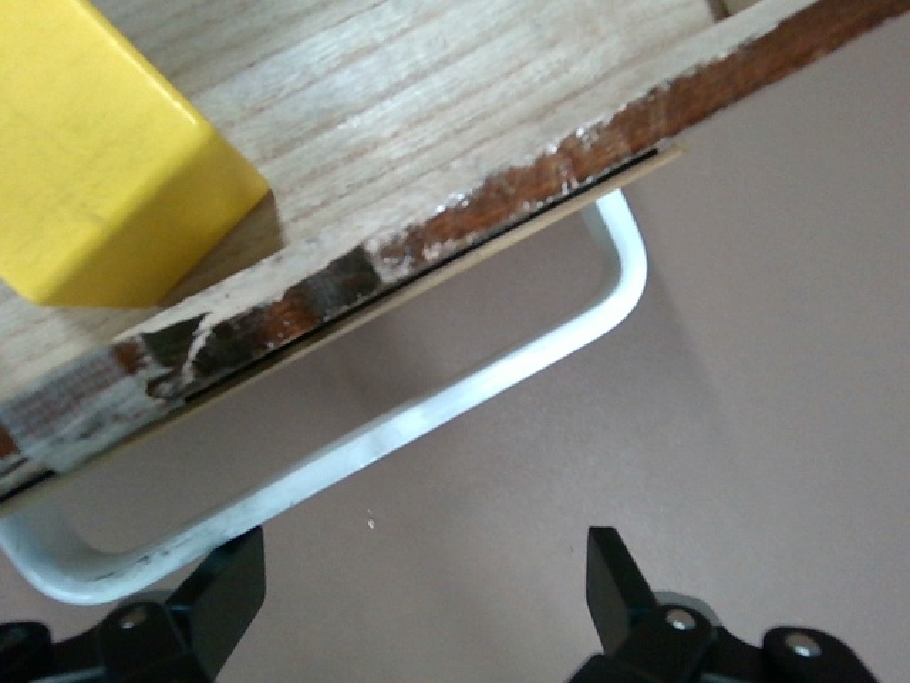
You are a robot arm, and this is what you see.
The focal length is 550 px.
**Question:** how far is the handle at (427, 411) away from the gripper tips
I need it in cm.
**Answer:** Around 5.7 centimetres

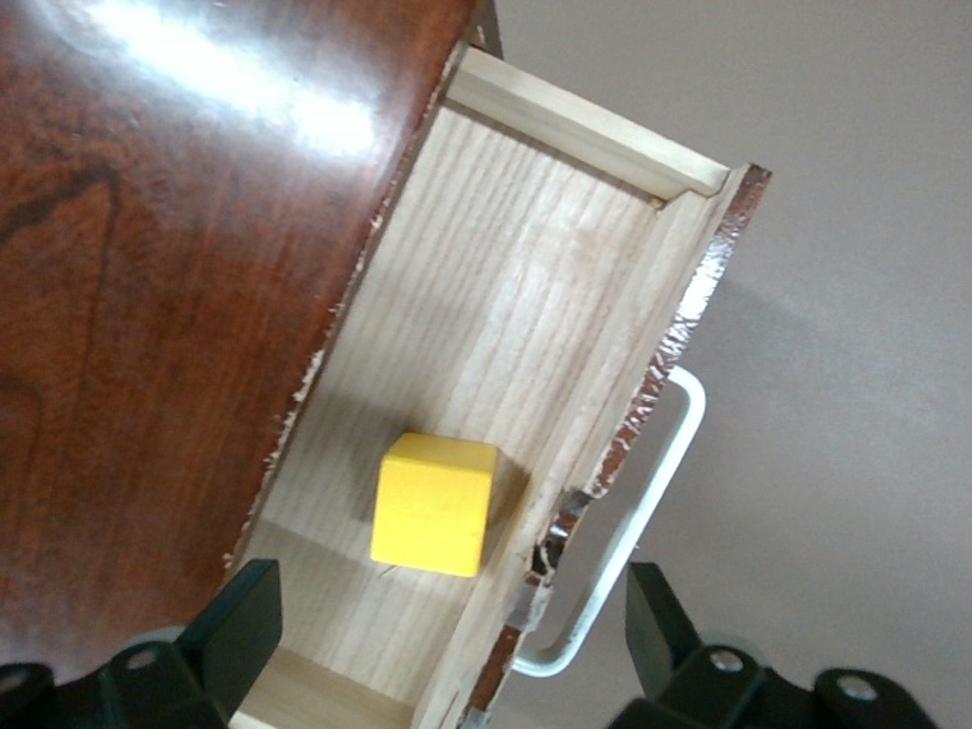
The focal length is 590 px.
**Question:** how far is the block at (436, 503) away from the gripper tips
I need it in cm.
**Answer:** Around 9.4 centimetres

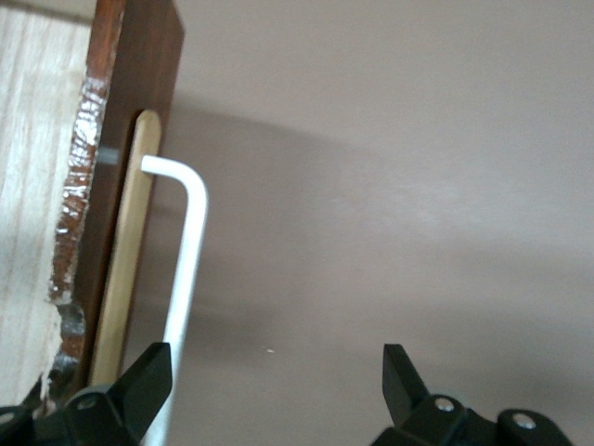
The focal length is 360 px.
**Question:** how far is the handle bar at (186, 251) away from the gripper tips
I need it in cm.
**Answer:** Around 6.6 centimetres

